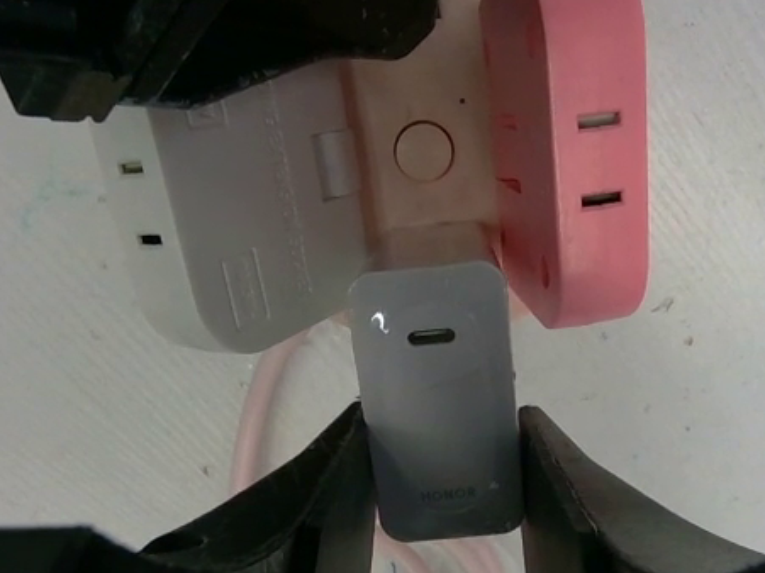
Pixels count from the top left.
Query: In a mirrored, selfie-style preview of this shot, which way from the socket block seen at column 407, row 143 is the pink wing: right or left?
Result: left
Query: If every pixel's x is replaced by image width minus x, does the pink wing then sit to the right or left of the grey charger plug?
Result: left
Query: Suppose a depth sensor read the socket block seen at column 407, row 143 as exactly as far away as the grey charger plug, and the reading for the grey charger plug was accurate. Was the reading for the socket block seen at column 407, row 143 too high or too low?
Result: too low
Query: To focus on the grey charger plug instead of the socket block seen at column 407, row 143, should a photographer set the lens farther or nearer?
Result: nearer
